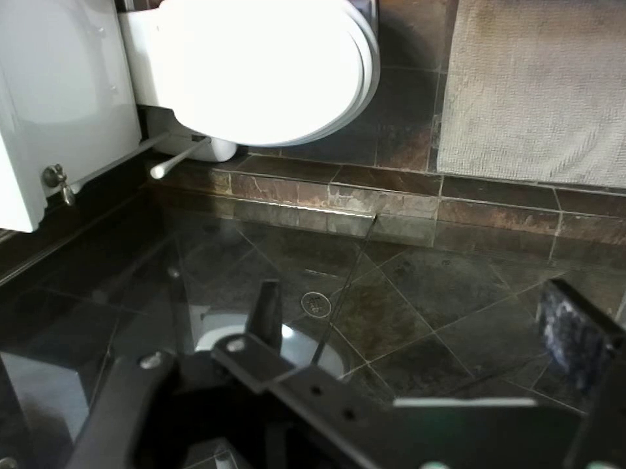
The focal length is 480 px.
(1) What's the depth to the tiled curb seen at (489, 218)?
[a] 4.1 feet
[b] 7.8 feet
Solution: a
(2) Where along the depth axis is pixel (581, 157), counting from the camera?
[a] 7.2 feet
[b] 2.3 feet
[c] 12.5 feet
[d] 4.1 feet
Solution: d
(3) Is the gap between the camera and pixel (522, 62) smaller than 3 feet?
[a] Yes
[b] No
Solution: b
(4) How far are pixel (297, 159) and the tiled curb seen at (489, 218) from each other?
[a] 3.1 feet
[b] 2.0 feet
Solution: b
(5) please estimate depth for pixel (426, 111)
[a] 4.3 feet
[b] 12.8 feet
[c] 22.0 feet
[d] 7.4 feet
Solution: a
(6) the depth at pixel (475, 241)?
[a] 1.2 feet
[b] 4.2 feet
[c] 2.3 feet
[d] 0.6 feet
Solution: b
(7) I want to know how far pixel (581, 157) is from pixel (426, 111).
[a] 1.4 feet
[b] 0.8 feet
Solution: a
